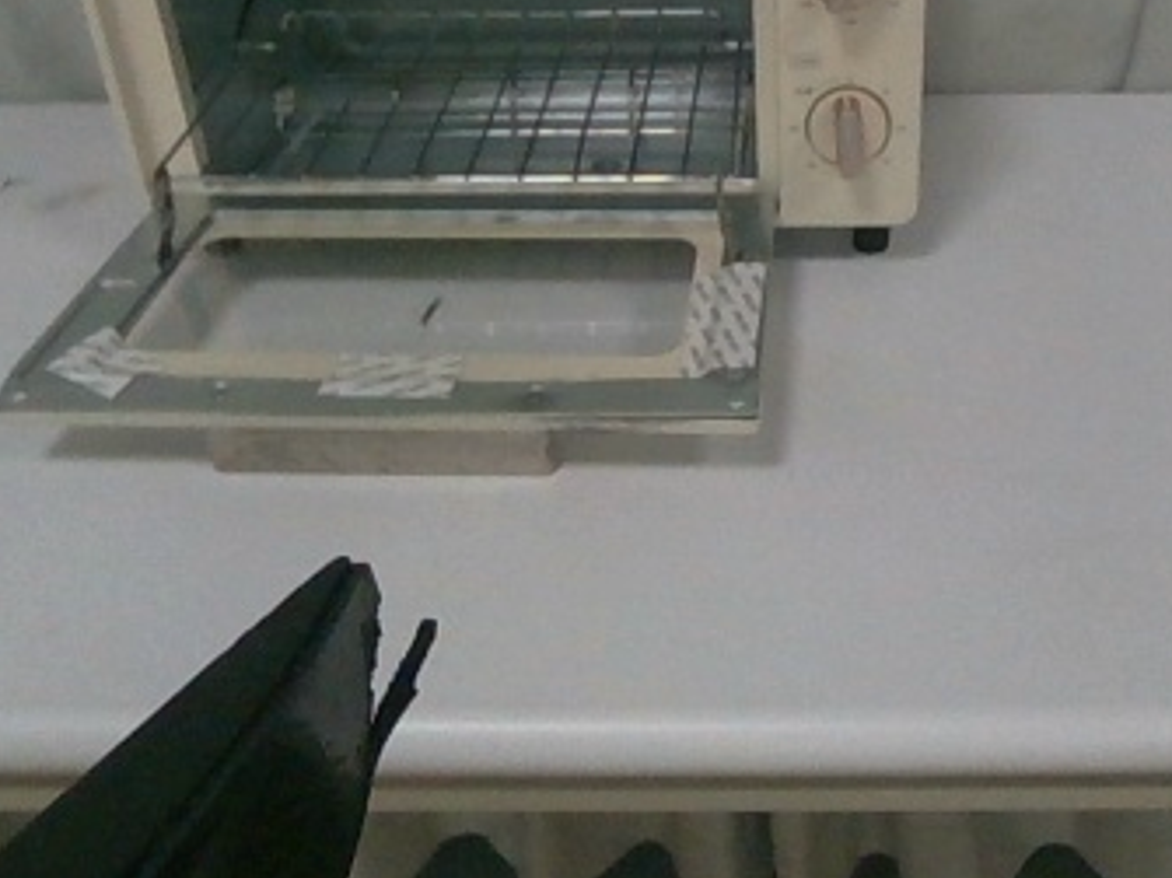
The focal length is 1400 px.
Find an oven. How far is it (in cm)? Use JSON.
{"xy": [488, 47], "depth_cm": 77.9}
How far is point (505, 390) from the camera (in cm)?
52.3
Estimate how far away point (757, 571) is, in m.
0.48
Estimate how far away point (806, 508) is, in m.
0.51
